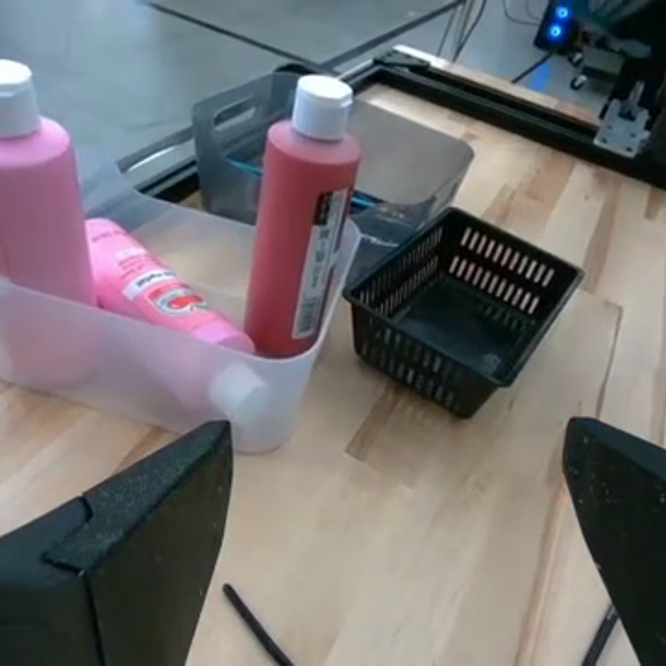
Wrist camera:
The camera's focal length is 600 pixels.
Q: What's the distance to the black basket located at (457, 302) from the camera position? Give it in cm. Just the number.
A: 44.9
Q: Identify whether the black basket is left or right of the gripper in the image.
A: right
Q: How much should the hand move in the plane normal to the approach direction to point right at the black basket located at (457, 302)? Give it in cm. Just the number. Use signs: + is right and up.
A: 7.2, -7.2
